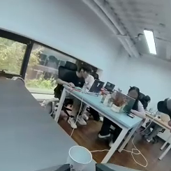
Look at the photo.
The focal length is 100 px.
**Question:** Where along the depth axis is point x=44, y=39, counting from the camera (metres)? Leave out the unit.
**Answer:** 2.220

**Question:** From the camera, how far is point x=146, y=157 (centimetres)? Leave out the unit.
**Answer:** 173.7

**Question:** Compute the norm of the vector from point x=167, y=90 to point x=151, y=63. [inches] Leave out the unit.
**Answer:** 49.0

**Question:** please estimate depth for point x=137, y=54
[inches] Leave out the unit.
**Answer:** 160.0

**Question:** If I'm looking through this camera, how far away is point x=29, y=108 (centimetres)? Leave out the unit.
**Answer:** 59.4

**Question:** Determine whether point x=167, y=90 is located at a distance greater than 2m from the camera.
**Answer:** yes

